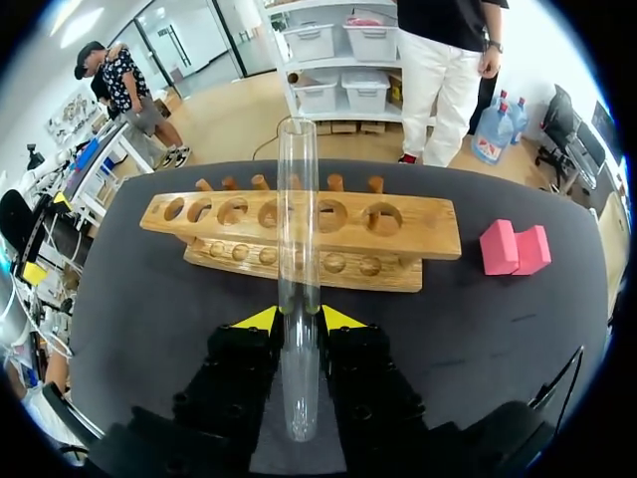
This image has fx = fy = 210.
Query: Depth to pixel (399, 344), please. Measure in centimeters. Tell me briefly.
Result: 14.2 centimeters, roughly.
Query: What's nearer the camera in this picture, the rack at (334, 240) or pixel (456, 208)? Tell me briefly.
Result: Should be the rack at (334, 240).
